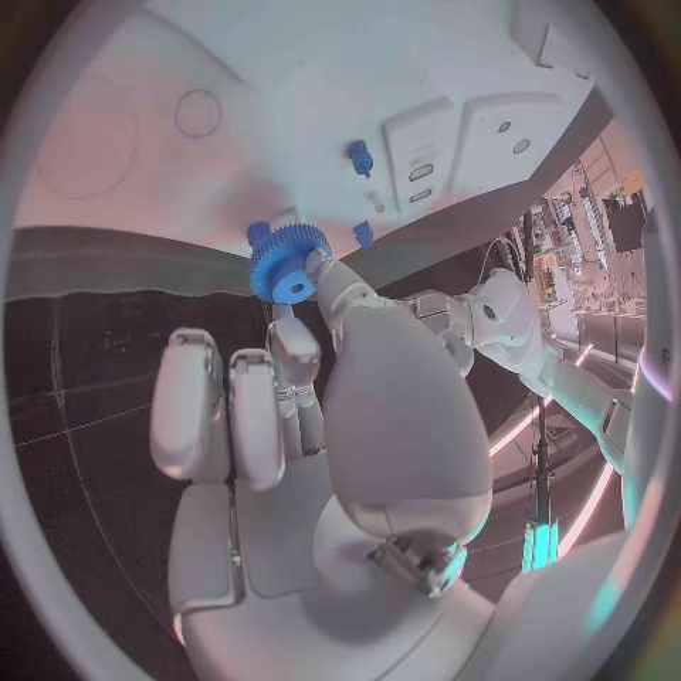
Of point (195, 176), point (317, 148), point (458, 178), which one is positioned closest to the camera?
point (195, 176)

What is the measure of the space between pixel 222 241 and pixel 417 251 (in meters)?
0.384

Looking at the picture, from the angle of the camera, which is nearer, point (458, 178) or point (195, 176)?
point (195, 176)

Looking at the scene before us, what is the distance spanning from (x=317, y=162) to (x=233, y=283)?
0.190 metres

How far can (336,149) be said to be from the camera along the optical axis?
0.355ft

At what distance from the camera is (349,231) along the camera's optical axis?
0.229 meters

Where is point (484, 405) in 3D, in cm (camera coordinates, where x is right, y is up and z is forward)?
(101.2, -35.0, 102.9)

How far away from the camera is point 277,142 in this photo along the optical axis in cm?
8.9

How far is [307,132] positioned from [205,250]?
13.8 cm

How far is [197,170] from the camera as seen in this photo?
79 millimetres

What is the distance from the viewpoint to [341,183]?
0.143 meters

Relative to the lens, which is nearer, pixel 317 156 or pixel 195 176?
pixel 195 176

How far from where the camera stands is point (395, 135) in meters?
0.097

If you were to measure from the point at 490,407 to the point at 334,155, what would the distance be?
1493 mm

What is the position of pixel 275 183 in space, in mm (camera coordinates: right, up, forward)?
(-43, 92, 119)

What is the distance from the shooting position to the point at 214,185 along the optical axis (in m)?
0.095

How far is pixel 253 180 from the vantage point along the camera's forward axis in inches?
4.24

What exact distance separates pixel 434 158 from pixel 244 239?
18.2 cm

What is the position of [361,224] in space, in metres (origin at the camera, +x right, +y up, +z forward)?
(0.032, 0.112, 0.214)

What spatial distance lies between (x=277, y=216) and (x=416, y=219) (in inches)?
7.76

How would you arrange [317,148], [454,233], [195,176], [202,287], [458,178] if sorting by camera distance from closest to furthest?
[195,176], [317,148], [458,178], [202,287], [454,233]

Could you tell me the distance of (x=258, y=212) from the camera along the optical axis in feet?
0.455

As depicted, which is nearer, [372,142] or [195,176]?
[195,176]
